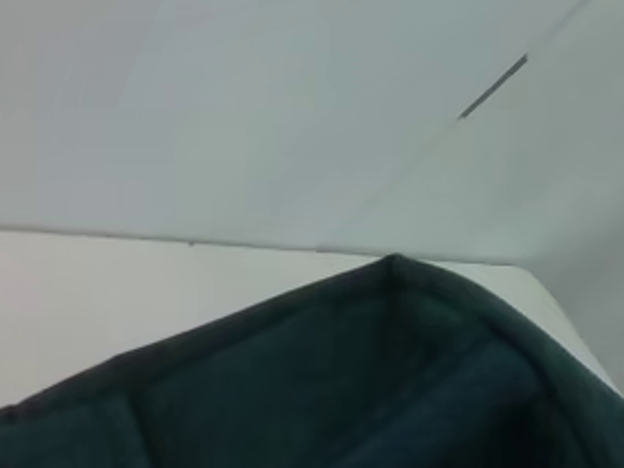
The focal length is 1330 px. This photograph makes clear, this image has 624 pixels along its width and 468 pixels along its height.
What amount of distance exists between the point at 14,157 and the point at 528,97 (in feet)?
0.931

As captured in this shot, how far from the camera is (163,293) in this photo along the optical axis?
1.850 ft

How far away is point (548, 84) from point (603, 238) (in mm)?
316

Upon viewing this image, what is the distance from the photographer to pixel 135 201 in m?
0.545

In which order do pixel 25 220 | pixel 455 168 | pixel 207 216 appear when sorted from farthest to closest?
pixel 455 168
pixel 207 216
pixel 25 220

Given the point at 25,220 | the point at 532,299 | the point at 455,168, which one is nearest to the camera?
the point at 25,220

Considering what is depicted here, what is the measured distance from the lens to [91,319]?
1.695ft

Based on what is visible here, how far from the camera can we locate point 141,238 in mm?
577

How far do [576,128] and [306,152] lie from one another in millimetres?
214

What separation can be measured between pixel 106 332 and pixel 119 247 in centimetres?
5.4

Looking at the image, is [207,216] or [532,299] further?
[532,299]

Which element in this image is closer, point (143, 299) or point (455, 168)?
point (143, 299)

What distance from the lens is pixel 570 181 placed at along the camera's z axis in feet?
2.655

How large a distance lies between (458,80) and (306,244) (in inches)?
4.95

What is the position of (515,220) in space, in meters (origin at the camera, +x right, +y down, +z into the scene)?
(0.125, -0.008, 0.815)

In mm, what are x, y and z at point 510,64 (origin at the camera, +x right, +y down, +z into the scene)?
(93, -79, 620)

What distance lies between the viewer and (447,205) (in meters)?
0.731

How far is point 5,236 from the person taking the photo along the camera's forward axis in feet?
1.684

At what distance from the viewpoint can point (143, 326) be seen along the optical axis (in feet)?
1.767

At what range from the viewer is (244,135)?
0.545m

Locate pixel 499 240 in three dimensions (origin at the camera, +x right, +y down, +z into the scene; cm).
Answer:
(11.8, 0.4, 83.3)

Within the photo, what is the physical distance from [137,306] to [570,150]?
1.035 feet
